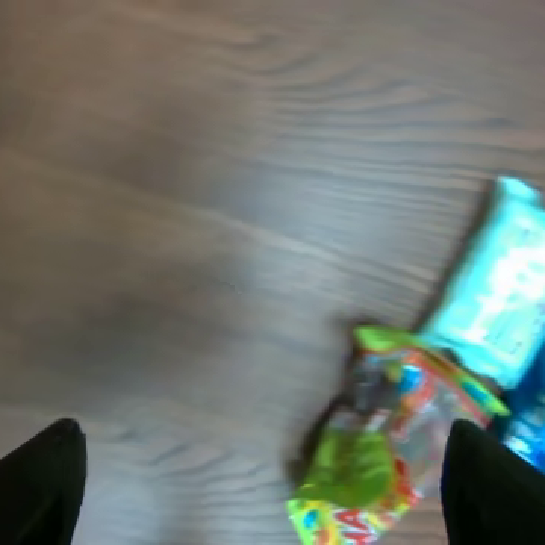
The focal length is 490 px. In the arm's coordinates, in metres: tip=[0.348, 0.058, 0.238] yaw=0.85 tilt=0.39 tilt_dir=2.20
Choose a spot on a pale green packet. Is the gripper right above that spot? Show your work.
Pale green packet: pixel (513, 282)
Spot straight below the gripper: (223, 294)
Offset right in the picture ~ 0.190 m
Offset up in the picture ~ 0.013 m
Picture right, in the arm's axes = (cos(yaw), sin(yaw)) = (cos(0.85), sin(0.85)) = (0.660, 0.751)
Picture up, in the arm's axes = (-sin(yaw), cos(yaw)) = (-0.751, 0.660)
Move = offset right * picture right + offset up * picture up = 0.190 * (0.660, 0.751) + 0.013 * (-0.751, 0.660) = (0.116, 0.151) m
New position = tip + move = (0.348, 0.058) + (0.116, 0.151) = (0.464, 0.209) m
Length of the move = sqrt(0.116**2 + 0.151**2) = 0.190 m
Lined up (within 0.02 m)? 0.190 >= 0.02, so no
